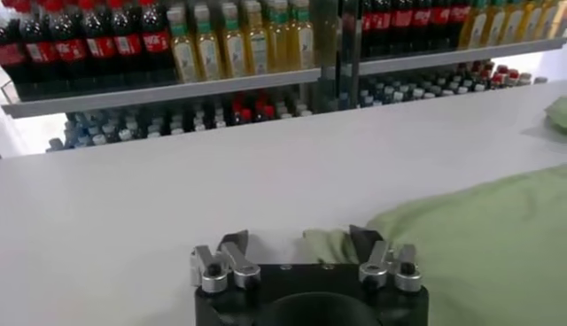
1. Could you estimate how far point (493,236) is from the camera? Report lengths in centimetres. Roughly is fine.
24
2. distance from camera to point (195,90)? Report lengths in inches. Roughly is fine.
34
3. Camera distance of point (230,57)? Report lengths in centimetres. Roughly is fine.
87
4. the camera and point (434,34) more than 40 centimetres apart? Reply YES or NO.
YES
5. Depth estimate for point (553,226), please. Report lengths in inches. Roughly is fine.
9
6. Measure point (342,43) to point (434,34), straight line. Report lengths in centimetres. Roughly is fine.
41
